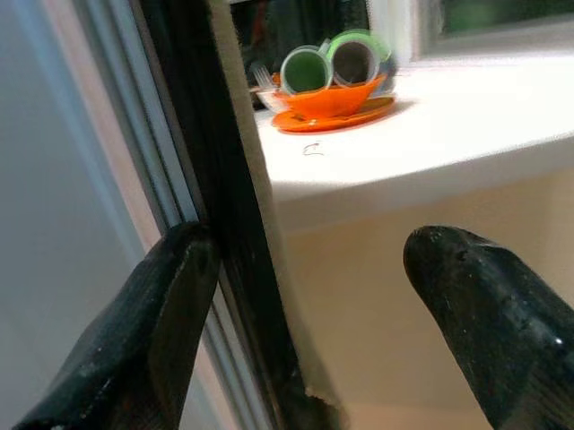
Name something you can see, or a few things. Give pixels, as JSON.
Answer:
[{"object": "white bench", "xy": [431, 134]}]

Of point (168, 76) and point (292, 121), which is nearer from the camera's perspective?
point (168, 76)

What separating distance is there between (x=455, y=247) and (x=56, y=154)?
102mm

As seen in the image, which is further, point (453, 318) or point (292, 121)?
point (292, 121)

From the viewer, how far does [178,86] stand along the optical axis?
8.3 centimetres

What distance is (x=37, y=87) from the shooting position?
8.8 cm

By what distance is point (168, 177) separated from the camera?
0.093 meters

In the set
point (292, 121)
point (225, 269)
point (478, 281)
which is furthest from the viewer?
point (292, 121)

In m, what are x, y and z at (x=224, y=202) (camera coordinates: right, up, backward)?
(-0.017, 0.003, -0.095)

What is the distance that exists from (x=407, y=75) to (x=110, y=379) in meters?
0.813

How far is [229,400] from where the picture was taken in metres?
0.121

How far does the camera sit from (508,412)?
0.211 ft

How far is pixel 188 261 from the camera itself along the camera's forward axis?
0.080 meters

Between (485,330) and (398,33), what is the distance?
2.868ft

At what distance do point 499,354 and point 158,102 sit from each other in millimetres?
89

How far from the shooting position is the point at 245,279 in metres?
0.104

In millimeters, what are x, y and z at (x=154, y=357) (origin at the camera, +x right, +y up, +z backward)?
(-22, -25, -61)

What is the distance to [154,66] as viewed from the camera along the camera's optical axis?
0.082 m
